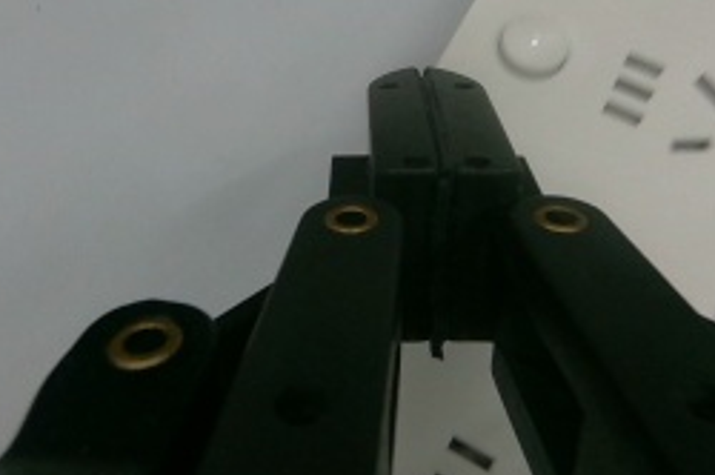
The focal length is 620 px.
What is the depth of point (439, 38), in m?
0.173
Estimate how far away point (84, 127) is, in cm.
16.8
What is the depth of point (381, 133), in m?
0.088
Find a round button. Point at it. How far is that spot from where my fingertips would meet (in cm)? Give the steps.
Where the fingertips would meet: at (405, 125), depth ≈ 10.8 cm
Round button: at (533, 47), depth ≈ 13.4 cm
Ahead = object depth - fingertip depth = 13.4 - 10.8 = 2.6 cm
Right of the fingertips ≈ 2.9 cm
Down from the fingertips ≈ -1.8 cm
Straight-line distance = √(ahead² + right² + down²) = √(2.6² + 2.9² + (-1.8)²) = 4.3 cm
